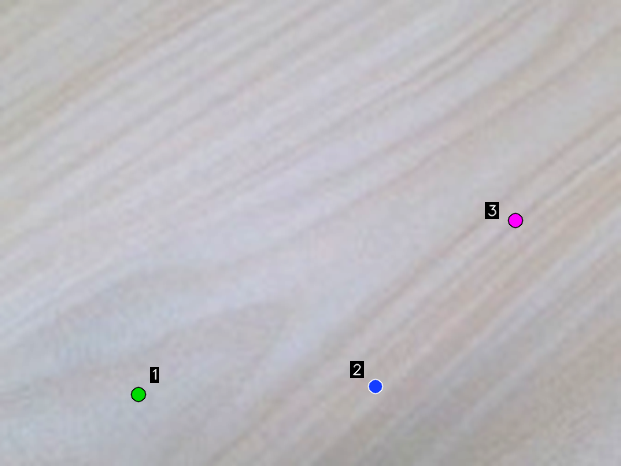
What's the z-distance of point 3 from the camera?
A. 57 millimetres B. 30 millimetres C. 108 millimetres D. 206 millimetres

D.

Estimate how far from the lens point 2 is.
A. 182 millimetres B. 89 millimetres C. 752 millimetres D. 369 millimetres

A.

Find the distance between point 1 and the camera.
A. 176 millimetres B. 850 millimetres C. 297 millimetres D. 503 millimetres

A.

